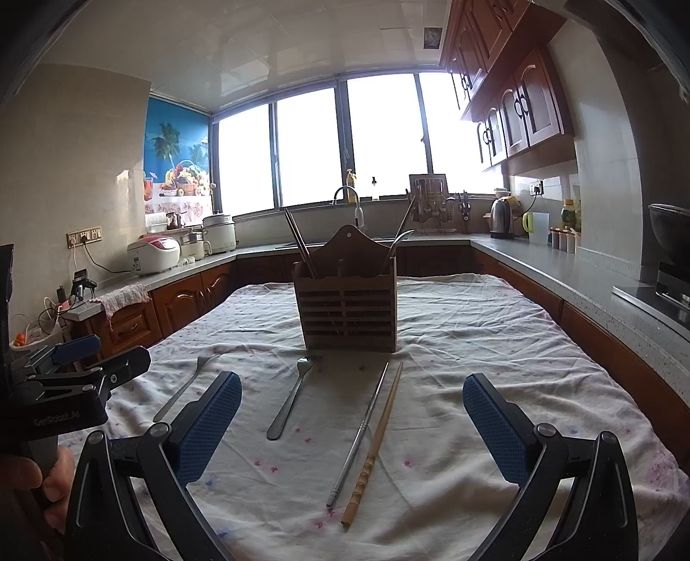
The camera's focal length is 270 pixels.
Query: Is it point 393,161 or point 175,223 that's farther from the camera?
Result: point 393,161
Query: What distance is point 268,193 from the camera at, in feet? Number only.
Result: 7.2
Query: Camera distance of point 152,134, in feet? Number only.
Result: 4.4
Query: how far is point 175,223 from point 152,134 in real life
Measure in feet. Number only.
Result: 2.6
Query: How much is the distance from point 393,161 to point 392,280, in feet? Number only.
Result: 6.3
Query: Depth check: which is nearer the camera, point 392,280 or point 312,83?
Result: point 392,280
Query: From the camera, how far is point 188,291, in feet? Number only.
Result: 3.9
